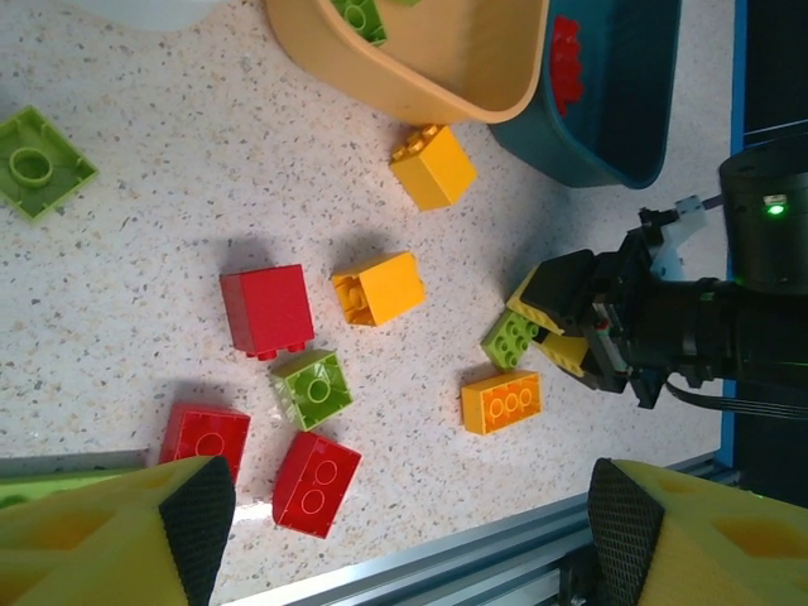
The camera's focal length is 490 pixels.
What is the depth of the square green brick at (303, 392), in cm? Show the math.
Physical size ≈ 3.5 cm
Opposite edges: (281, 403), (342, 376)
Apparent size = √((342 - 281)² + (403 - 376)²) = 67 px
Depth = focal length × physical size / apparent size = 490 × 3.5 / 67 = 25.6 cm
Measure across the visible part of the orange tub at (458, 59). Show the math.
Physical size ≈ 14.6 cm
Opposite edges: (296, 62), (540, 62)
Apparent size = 540 - 296 = 244 px
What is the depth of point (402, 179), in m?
0.31
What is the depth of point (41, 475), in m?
0.20
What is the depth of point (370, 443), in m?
0.30
